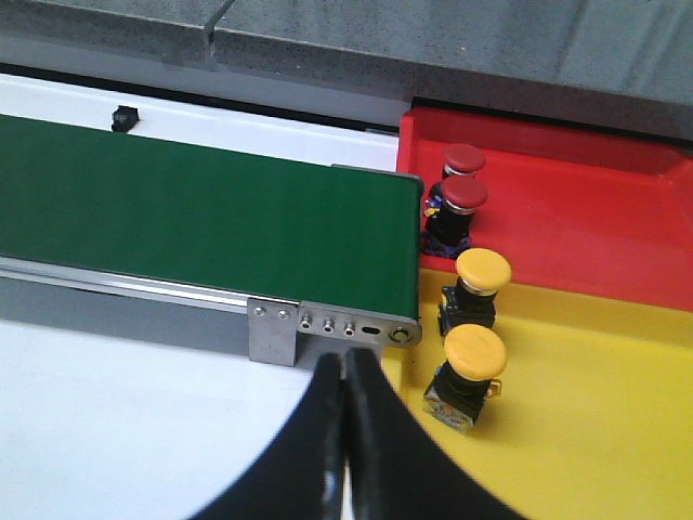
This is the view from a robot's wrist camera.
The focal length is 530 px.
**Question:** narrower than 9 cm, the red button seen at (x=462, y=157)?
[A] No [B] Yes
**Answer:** [B] Yes

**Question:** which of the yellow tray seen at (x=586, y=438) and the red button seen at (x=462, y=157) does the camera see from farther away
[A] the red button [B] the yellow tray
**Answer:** [A] the red button

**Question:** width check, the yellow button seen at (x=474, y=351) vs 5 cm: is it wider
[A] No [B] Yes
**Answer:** [A] No

